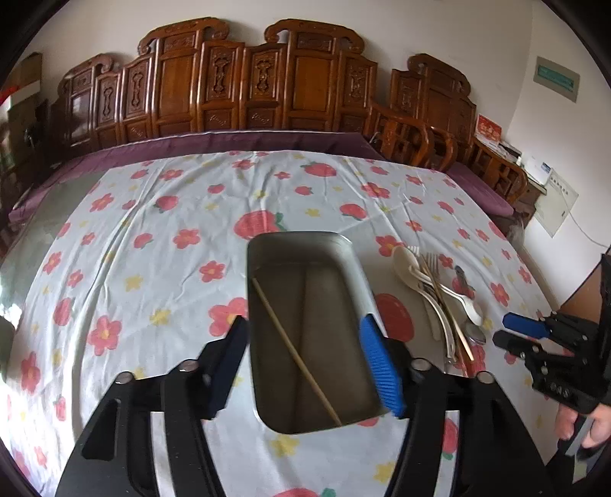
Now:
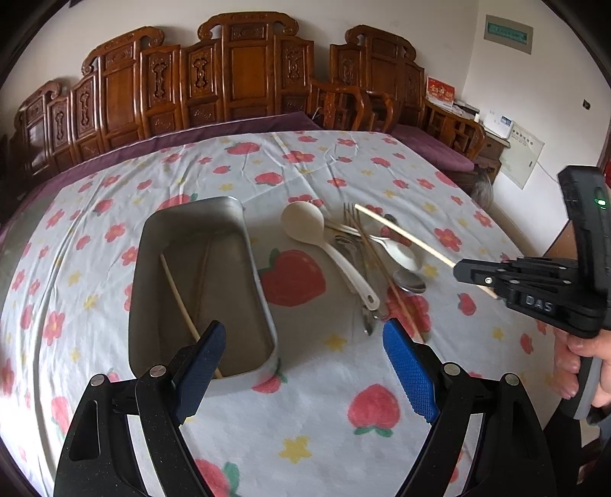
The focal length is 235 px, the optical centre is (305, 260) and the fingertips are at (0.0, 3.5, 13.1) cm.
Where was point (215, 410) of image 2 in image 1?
[321, 443]
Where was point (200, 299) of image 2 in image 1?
[303, 333]
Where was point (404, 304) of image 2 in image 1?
[471, 352]
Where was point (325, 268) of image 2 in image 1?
[415, 315]
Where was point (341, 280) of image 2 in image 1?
[429, 328]
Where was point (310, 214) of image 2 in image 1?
[411, 262]
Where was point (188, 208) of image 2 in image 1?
[292, 237]
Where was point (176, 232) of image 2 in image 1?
[268, 256]
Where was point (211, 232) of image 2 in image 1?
[306, 262]
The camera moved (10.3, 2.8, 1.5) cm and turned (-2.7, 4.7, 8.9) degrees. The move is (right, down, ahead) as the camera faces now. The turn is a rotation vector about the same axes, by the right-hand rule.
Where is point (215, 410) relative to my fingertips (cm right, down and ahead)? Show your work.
In image 1: (321, 443)
Lens distortion: too large to triangulate
Depth ≈ 16.2 cm
Right of the camera ≈ -7.7 cm
Down from the camera ≈ 13.0 cm
Offset = (right, down, depth) - fingertips = (-7.7, 13.0, 16.2) - (0.0, 3.5, 13.1) = (-7.7, 9.5, 3.1) cm
Would the fingertips close on that exact spot? no
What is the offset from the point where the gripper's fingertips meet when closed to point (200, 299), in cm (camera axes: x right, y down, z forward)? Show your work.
In image 1: (303, 333)
Lens distortion: too large to triangulate
Depth ≈ 23.4 cm
Right of the camera ≈ -11.3 cm
Down from the camera ≈ 4.2 cm
Offset = (right, down, depth) - fingertips = (-11.3, 4.2, 23.4) - (0.0, 3.5, 13.1) = (-11.3, 0.7, 10.3) cm
Would the fingertips close on that exact spot? no
